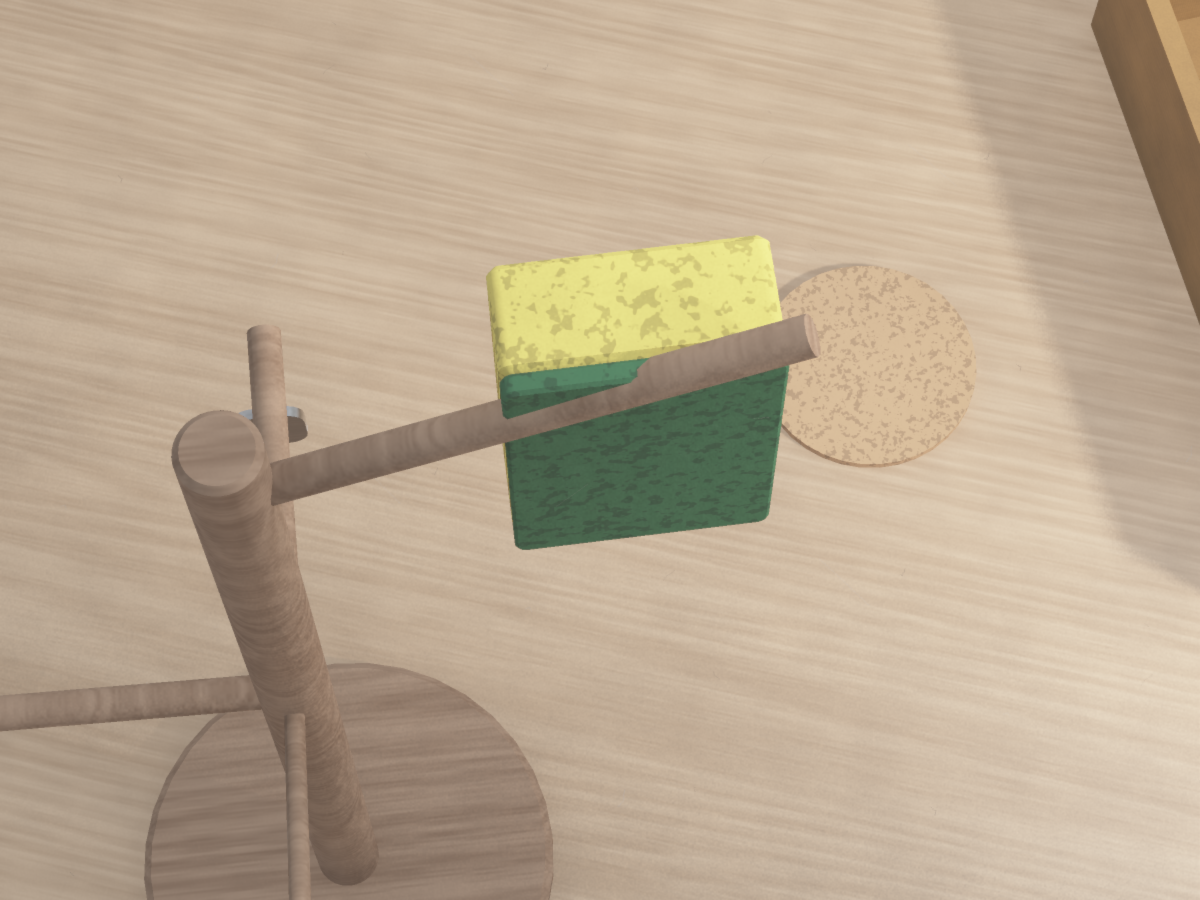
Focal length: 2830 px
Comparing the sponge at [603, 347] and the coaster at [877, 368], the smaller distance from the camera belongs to the sponge.
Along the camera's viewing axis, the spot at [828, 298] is 1180 millimeters out.
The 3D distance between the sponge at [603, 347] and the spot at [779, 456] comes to 473 millimeters.
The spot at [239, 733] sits 1097 millimeters from the camera.
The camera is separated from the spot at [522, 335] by 692 millimeters.
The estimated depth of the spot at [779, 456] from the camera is 1157 millimeters.
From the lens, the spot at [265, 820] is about 1084 millimeters away.
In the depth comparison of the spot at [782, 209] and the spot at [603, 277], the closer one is the spot at [603, 277].
